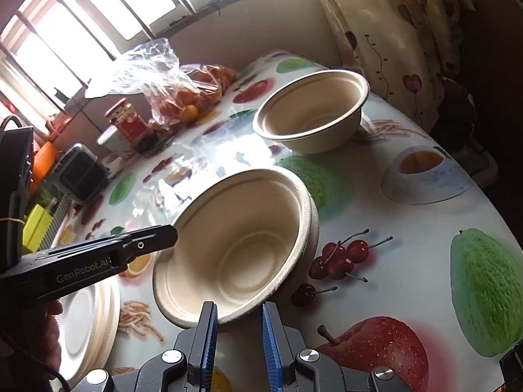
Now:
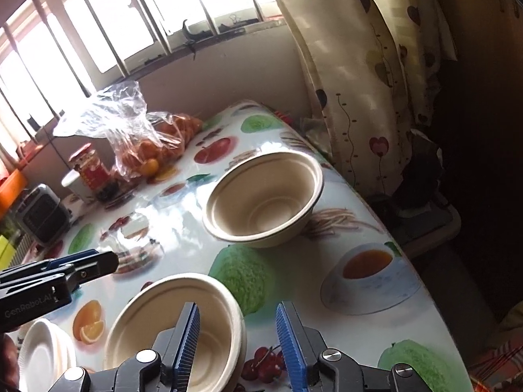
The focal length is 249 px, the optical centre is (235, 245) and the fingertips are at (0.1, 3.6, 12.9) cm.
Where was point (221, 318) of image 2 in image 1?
[286, 209]
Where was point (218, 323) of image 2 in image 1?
[282, 217]
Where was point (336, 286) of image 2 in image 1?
[395, 180]
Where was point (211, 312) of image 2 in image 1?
[273, 206]
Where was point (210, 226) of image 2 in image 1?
[262, 133]
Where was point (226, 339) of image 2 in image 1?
[292, 233]
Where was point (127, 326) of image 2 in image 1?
[179, 236]
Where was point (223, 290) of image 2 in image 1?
[289, 174]
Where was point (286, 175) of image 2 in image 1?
[330, 93]
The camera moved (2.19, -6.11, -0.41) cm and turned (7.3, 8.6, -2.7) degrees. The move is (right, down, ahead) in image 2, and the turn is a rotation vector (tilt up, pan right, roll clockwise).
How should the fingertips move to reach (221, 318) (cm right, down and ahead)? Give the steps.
In image 1: (286, 209)
Lens distortion: small
Without the rotation = (286, 209) rotated by (-7.3, -8.6, 2.7) degrees = (248, 243)
Parallax in y = 243 - 318 = -75 px
Pixels from centre = 243 - 245 = -2 px
Depth = (focal length × move down - pixels from centre × move ahead) / parallax = (249 × (-6.11) - (-2) × (-0.41)) / (-75) = (-1521.39 - 0.82) / (-75) = -1522.21 / (-75) = 20.3 cm
Right of the camera ≈ -1.2 cm
Down from the camera ≈ 6.1 cm
From the fingertips = (right, down, depth) - fingertips = (-1.2, 6.1, 20.3) - (0.1, 3.6, 12.9) = (-1.3, 2.5, 7.4) cm
Between the fingers? no
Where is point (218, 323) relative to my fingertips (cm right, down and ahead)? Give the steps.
In image 1: (282, 217)
Lens distortion: small
Without the rotation = (282, 217) rotated by (-7.3, -8.6, 2.7) degrees = (244, 250)
Parallax in y = 250 - 323 = -73 px
Pixels from centre = 250 - 245 = 5 px
Depth = (focal length × move down - pixels from centre × move ahead) / parallax = (249 × (-6.11) - 5 × (-0.41)) / (-73) = (-1521.39 - (-2.05)) / (-73) = -1519.34 / (-73) = 20.8 cm
Right of the camera ≈ -1.5 cm
Down from the camera ≈ 6.7 cm
From the fingertips = (right, down, depth) - fingertips = (-1.5, 6.7, 20.8) - (0.1, 3.6, 12.9) = (-1.6, 3.1, 7.9) cm
Between the fingers? no
